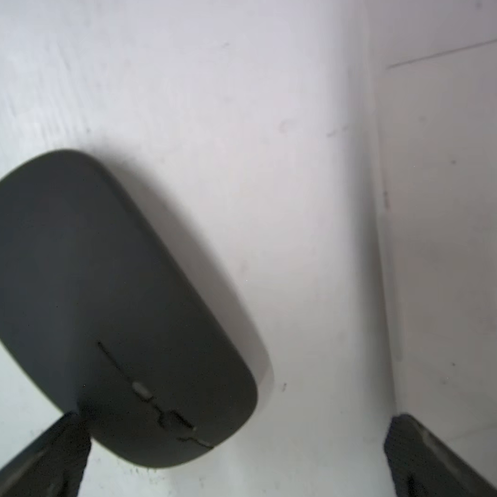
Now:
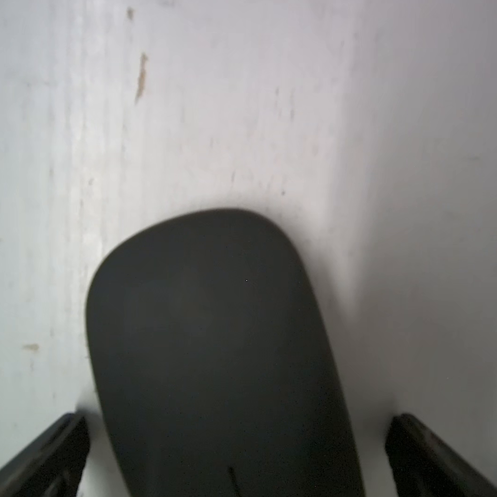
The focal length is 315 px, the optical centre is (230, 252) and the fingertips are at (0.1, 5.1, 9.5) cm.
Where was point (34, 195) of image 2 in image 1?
out of view
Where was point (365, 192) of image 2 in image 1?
[150, 108]
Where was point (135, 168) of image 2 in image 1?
out of view
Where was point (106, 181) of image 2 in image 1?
out of view
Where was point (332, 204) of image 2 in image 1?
[131, 124]
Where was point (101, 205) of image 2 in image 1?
out of view
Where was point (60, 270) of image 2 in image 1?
out of view
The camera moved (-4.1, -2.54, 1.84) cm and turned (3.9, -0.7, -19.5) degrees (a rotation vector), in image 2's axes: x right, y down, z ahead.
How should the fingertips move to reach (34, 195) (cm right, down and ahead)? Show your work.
Same point in image 1: out of view, so can't triangulate
Depth by eye ≈ 7.8 cm
Right of the camera = (x − centre x) × depth ÷ focal length = (34 − 230) × 7.8 ÷ 315 = -4.9 cm
Down from the camera = (y − centre y) × depth ÷ focal length = (195 − 252) × 7.8 ÷ 315 = -1.4 cm
Offset = (right, down, depth) − fingertips = (-4.9, -1.4, 7.8) − (0.1, 5.1, 9.5) = (-5.0, -6.5, -1.7) cm
Is that point where the fingertips would close? no
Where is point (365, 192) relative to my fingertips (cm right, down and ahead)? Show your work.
Same point in image 1: (150, 108)
Lens distortion: small
Without the rotation = (150, 108) rotated by (-3.9, 0.7, 19.5) degrees = (204, 116)
Parallax in x = 204 − 365 = -161 px
Pixels from centre = 204 − 230 = -26 px
Depth = (focal length × move right − pixels from centre × move ahead) ÷ parallax = (315 × (-4.1) − (-26) × 1.84) ÷ (-161) = (-1291.5 − (-47.84)) ÷ (-161) = -1243.66 ÷ (-161) = 7.7 cm
Right of the camera = (x − centre x) × depth ÷ focal length = (365 − 230) × 7.7 ÷ 315 = 3.3 cm
Down from the camera = (y − centre y) × depth ÷ focal length = (192 − 252) × 7.7 ÷ 315 = -1.5 cm
Offset = (right, down, depth) − fingertips = (3.3, -1.5, 7.7) − (0.1, 5.1, 9.5) = (3.2, -6.6, -1.8) cm
Is that point where the fingertips would close? no
